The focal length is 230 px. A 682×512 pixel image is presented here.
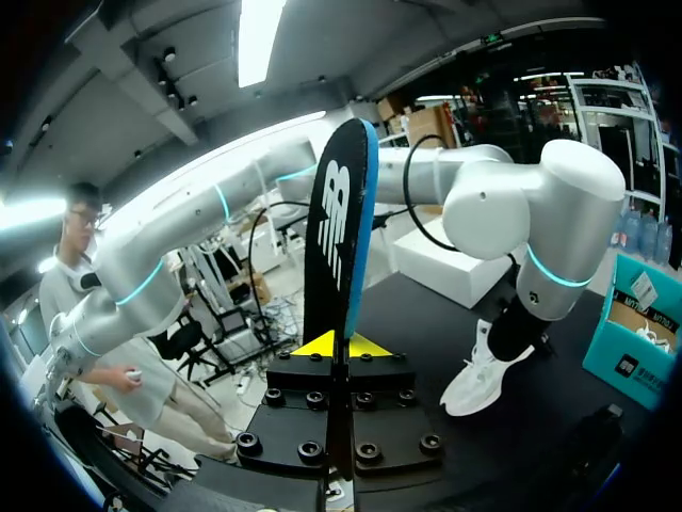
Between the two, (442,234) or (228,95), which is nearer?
(442,234)

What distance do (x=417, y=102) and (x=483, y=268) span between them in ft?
17.19

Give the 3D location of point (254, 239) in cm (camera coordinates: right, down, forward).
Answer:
(-147.2, -20.2, 355.2)

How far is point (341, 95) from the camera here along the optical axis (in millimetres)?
4519

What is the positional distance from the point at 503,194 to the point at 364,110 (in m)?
5.67

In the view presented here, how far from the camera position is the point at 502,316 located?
0.26 meters

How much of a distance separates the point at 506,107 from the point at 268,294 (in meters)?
5.64

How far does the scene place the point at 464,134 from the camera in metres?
2.67

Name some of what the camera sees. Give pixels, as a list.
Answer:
- black insole (334, 202)

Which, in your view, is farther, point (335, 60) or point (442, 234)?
point (335, 60)

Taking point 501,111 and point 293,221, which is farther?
point 501,111

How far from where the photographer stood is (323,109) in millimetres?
4496

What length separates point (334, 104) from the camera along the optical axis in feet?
14.87

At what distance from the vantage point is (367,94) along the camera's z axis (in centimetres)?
430.2

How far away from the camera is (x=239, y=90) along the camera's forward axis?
10.053 feet

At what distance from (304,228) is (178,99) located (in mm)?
3002

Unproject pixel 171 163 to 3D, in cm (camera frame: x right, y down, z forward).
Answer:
(-371.3, -189.9, 356.2)

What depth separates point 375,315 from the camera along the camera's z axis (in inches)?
29.13
